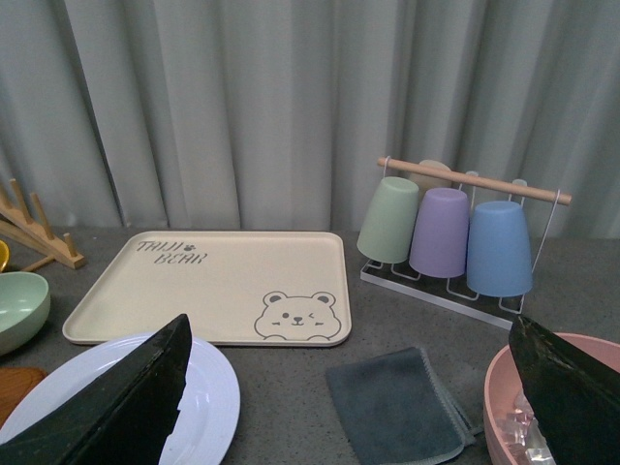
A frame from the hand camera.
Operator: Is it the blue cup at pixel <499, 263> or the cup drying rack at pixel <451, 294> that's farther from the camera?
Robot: The cup drying rack
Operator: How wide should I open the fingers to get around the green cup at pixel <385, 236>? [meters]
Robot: 0.069 metres
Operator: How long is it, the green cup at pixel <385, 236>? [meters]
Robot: 0.122 metres
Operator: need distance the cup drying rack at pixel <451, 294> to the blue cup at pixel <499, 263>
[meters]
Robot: 0.109 metres
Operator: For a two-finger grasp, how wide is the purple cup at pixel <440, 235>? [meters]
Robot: 0.067 metres
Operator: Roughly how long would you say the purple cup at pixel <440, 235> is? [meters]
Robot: 0.117 metres
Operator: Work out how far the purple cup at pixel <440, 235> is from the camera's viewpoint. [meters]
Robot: 0.499 metres
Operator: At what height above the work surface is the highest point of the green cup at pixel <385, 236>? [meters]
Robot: 0.163 metres
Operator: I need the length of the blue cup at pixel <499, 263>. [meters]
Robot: 0.118 metres
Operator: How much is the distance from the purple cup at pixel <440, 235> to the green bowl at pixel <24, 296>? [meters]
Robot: 0.570 metres
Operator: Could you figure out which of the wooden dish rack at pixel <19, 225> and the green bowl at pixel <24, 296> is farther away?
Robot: The wooden dish rack
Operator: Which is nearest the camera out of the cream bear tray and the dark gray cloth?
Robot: The dark gray cloth
